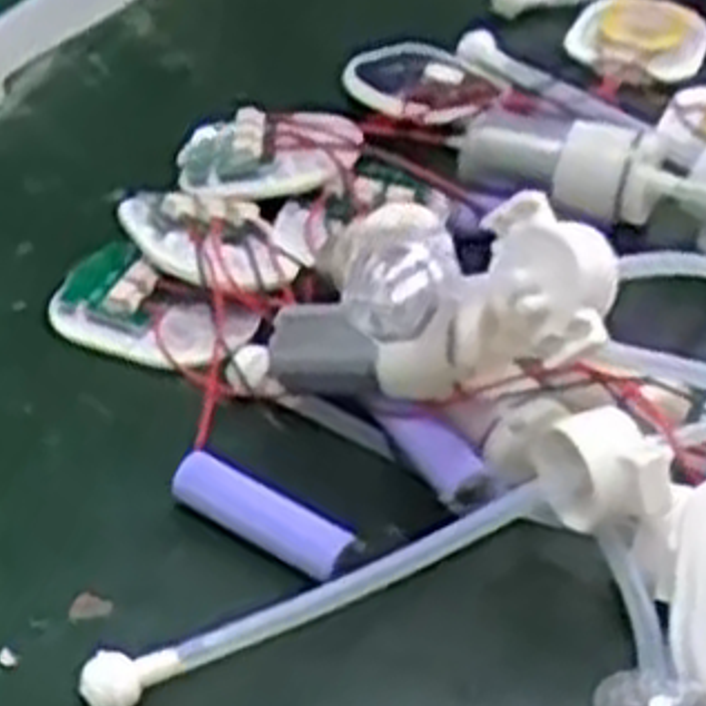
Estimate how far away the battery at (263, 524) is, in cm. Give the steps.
Endpoints: (177, 468), (343, 563)
True span ≈ 4.8 cm
Span in pixels = √((343 - 177)² + (563 - 468)²) = 191 px
Focal length ≈ 1570 px
Distance from the camera = focal length · true span / span in pixels = 1570 · 4.8 / 191 = 39.5 cm
